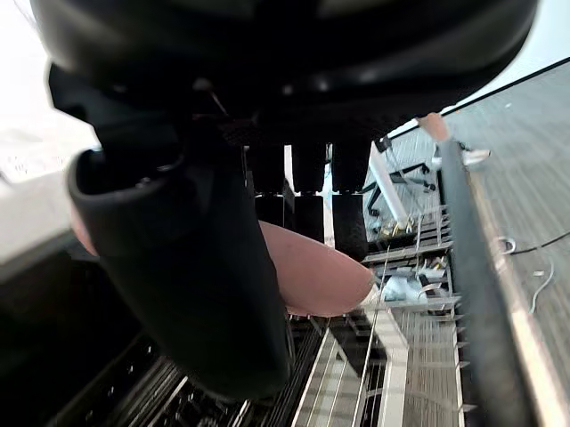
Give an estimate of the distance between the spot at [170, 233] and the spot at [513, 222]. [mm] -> about 1269 millimetres
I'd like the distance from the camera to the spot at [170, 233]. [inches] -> about 2.2 inches
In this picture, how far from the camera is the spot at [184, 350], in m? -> about 0.070 metres
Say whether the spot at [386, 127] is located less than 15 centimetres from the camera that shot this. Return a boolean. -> true
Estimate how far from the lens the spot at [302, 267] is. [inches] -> about 3.6 inches
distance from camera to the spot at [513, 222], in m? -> about 0.993 metres
